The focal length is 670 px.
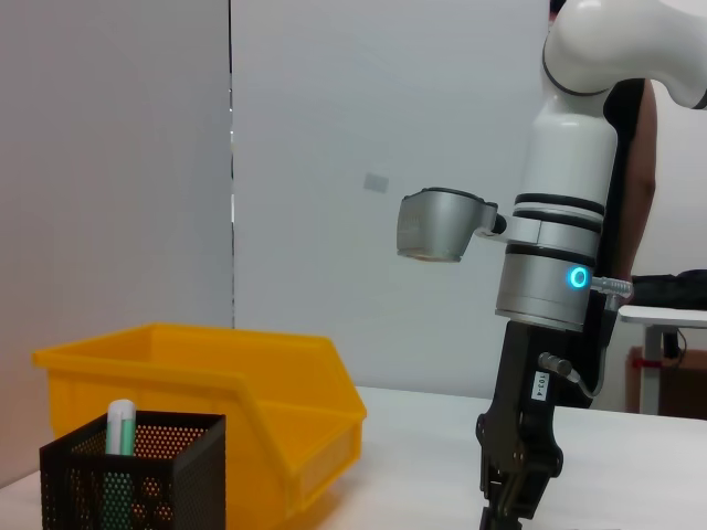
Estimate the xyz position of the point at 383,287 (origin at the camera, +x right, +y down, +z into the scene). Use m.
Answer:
(0.049, 0.025, 0.862)

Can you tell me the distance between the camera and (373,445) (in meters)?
0.66

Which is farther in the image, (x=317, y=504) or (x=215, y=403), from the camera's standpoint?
(x=317, y=504)

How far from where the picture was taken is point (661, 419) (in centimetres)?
75.4

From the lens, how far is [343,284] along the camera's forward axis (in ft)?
2.88

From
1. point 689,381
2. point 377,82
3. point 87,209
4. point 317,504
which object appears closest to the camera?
point 317,504

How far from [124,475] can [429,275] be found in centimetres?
56.7

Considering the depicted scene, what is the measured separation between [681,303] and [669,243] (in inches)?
15.14

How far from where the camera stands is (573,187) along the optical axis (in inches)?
16.53

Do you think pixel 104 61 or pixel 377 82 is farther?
pixel 377 82

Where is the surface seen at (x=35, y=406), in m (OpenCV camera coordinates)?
(-0.268, 0.121, 0.589)

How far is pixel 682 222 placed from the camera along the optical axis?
2481mm

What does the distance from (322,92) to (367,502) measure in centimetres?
52.4

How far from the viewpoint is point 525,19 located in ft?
2.57

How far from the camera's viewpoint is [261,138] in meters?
0.89

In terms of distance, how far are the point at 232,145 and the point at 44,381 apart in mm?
414

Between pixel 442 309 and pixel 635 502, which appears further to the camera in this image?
pixel 442 309

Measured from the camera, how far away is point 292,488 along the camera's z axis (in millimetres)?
443

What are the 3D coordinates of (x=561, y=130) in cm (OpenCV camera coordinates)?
(13.5, -8.6, 42.5)

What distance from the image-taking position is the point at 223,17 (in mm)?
864

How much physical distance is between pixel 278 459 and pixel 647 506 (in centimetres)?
30.3

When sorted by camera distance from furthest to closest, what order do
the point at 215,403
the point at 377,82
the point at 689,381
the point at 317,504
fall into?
the point at 689,381 → the point at 377,82 → the point at 317,504 → the point at 215,403

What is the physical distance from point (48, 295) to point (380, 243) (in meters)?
0.41
